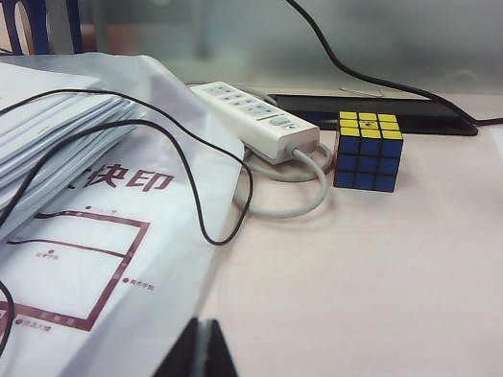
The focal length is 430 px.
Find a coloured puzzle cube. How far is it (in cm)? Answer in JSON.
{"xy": [368, 150], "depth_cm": 40.5}
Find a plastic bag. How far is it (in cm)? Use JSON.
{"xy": [47, 209], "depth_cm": 34.1}
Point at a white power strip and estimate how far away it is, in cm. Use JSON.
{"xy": [257, 119], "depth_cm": 46.8}
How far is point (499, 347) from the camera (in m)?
0.27
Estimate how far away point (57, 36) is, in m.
0.52
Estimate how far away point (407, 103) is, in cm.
61.6
